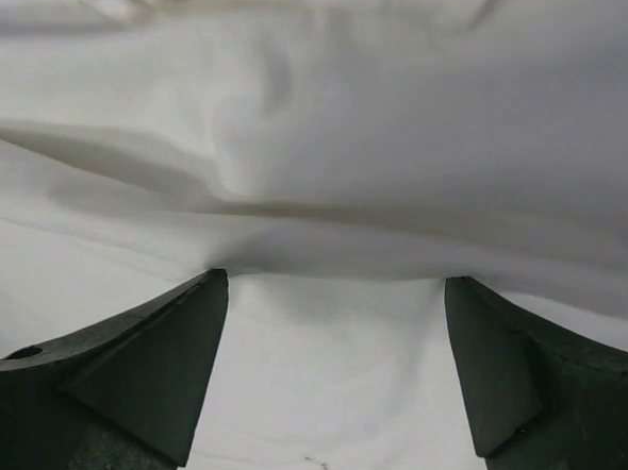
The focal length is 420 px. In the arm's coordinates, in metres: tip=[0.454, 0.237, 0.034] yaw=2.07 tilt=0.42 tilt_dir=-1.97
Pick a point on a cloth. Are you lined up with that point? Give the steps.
Cloth: pixel (389, 137)
Going straight down, the gripper lands at: (341, 262)
Error right in the image ≈ 0.015 m
Error up in the image ≈ 0.049 m
Image right, in the arm's axes = (cos(yaw), sin(yaw)) = (cos(2.07), sin(2.07)) = (-0.479, 0.878)
Image up, in the arm's axes = (-sin(yaw), cos(yaw)) = (-0.878, -0.479)
Move = error right × image right + error up × image up = 0.015 × (-0.479, 0.878) + 0.049 × (-0.878, -0.479) = (-0.050, -0.010) m
Target = tip + move = (0.454, 0.237) + (-0.050, -0.010) = (0.404, 0.227) m
Length of the move = √((-0.050)² + (-0.010)²) = 0.051 m
Lined up (within 0.02 m)? 0.051 ≥ 0.02, so no
